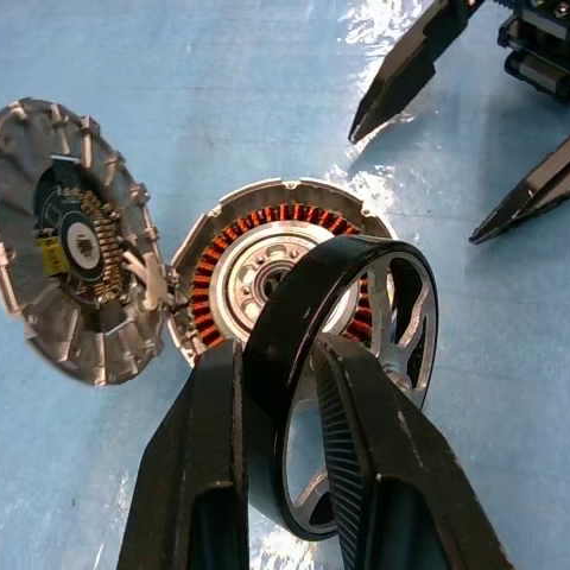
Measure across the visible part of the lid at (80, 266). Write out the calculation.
Actual span ≈ 9.1 cm
Edges: (26, 99), (118, 383)
Span in pixels = √((118 − 26)² + (383 − 99)²) = 299 px
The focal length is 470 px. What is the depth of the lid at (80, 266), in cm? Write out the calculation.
Distance = focal length × actual span / span in pixels = 470 × 9.1 / 299 = 14.3 cm
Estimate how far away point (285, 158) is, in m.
0.250
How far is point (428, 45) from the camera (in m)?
0.208
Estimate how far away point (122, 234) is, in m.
0.182
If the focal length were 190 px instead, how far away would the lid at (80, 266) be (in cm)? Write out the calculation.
Distance = focal length × actual span / span in pixels = 190 × 9.1 / 299 = 5.8 cm
